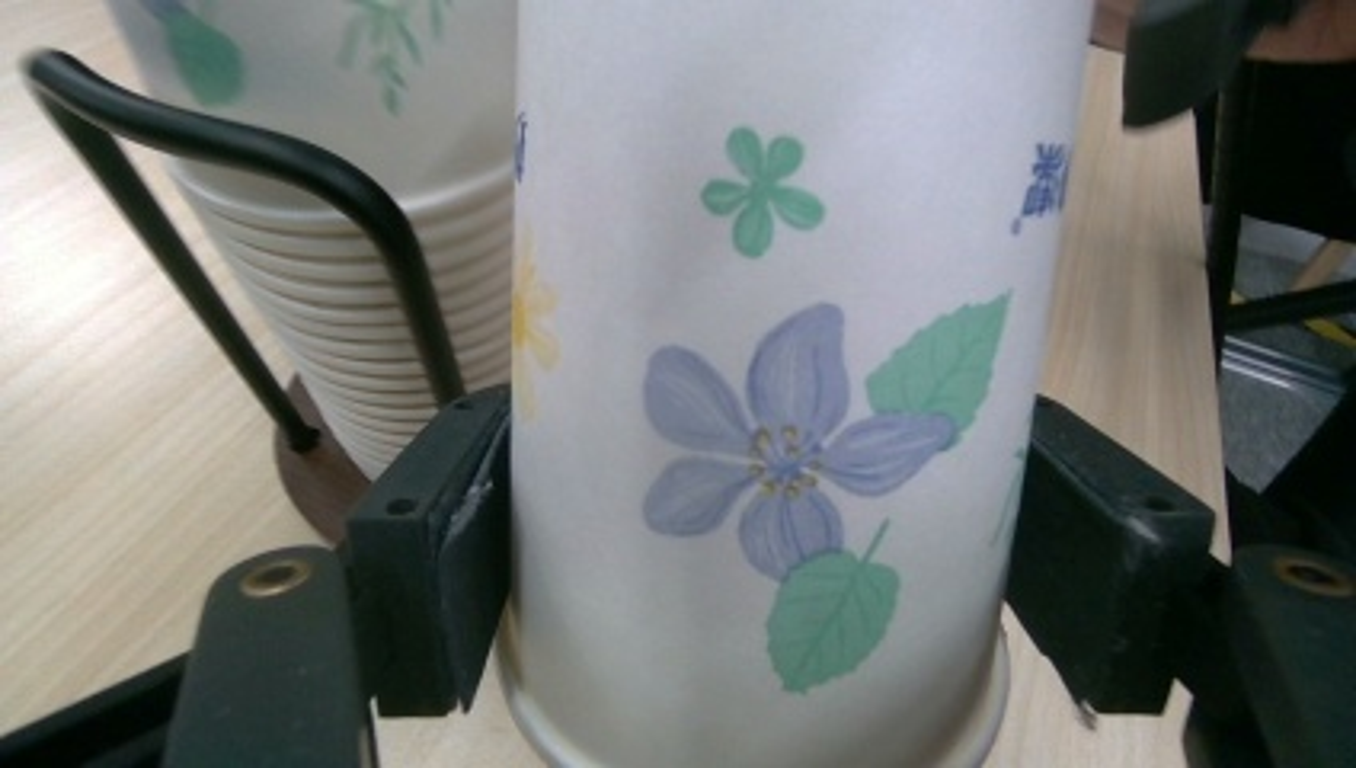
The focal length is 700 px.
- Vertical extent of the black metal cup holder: 13.0 centimetres
